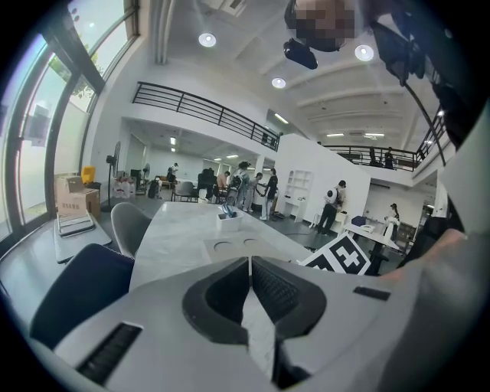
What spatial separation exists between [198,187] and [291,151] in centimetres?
374.8

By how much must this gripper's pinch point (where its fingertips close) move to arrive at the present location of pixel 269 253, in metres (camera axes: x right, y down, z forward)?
(0.073, 0.136, 0.248)

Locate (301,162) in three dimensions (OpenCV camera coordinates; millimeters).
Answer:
(2040, -1305, 3895)

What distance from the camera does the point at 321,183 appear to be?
3.35 meters

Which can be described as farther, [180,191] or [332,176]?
[332,176]

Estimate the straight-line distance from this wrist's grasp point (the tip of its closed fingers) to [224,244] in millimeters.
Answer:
296

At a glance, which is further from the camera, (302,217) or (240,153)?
(240,153)

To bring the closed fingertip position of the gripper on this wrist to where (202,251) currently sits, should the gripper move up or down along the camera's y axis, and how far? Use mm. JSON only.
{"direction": "down", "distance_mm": 142}

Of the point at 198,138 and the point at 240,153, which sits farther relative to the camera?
the point at 240,153

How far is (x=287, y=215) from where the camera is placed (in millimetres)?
4181

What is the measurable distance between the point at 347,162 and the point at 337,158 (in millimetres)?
330

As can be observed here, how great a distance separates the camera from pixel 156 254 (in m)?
0.29

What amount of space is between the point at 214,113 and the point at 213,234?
442.5 cm

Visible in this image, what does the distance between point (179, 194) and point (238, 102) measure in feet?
13.50

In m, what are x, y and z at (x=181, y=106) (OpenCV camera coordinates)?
(-2.075, -2.919, 2.849)

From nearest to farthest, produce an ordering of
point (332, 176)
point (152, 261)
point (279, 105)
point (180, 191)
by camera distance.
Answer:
point (152, 261) < point (180, 191) < point (332, 176) < point (279, 105)

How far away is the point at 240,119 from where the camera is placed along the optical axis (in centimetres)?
403.9

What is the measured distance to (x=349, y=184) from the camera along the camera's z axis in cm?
272.6

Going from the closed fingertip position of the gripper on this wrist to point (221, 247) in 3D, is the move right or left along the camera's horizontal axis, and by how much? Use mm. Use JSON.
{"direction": "left", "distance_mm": 86}

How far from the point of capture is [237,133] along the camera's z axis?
156.97 inches

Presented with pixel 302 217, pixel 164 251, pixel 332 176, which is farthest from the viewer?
pixel 302 217

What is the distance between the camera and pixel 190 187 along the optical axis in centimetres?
279.3

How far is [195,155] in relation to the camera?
20.135 ft

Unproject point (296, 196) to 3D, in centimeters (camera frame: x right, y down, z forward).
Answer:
(185.5, -3.6, 398.9)

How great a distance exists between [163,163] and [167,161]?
24.7cm

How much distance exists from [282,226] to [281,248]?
8.914ft

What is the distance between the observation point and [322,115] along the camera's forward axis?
4889 millimetres
